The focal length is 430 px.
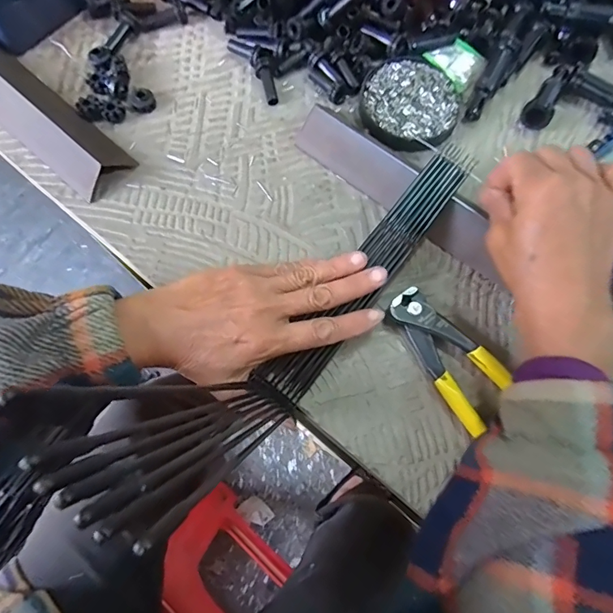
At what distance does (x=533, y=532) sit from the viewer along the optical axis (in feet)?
0.71

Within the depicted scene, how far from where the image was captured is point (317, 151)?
357 millimetres

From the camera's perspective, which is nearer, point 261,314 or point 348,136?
point 261,314

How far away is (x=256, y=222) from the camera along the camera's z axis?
13.32 inches

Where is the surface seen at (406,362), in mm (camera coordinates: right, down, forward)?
(71, 40, 308)

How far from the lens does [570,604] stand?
20.2 centimetres

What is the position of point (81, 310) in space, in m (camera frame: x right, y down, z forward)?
(-0.135, 0.002, 0.260)

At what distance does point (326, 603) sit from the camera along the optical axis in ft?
1.48

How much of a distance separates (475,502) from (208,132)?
335 millimetres

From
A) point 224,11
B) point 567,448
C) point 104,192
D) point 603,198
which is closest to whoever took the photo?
point 567,448

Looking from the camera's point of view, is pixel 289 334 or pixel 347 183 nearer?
pixel 289 334

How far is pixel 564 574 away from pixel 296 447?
2.860ft

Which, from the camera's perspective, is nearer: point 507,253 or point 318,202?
point 507,253

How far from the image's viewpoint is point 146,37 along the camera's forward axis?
0.39 metres

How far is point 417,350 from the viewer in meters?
0.31

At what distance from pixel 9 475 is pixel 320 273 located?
91.1 cm

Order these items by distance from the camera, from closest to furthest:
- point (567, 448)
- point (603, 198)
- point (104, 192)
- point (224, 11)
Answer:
point (567, 448)
point (603, 198)
point (104, 192)
point (224, 11)

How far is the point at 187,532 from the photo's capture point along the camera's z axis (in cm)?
72.5

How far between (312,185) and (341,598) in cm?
41.5

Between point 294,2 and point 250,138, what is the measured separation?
12.5 cm

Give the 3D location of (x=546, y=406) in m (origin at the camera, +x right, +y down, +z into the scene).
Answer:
(0.129, 0.054, 0.235)

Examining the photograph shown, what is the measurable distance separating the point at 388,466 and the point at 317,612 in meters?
0.27

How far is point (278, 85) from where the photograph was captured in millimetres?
385
